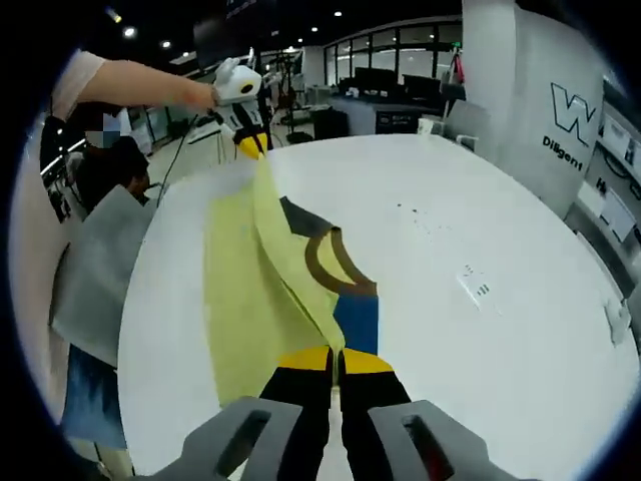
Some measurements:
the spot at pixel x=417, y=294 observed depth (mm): 265
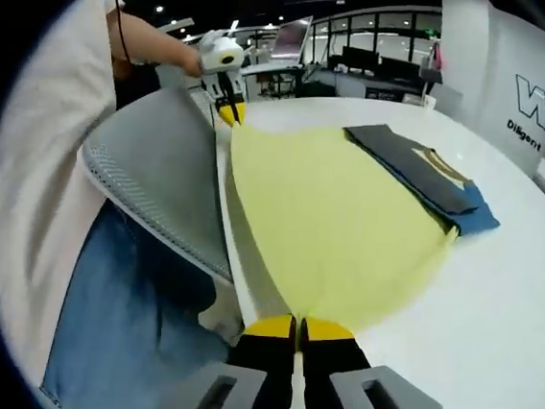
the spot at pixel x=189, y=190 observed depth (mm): 225
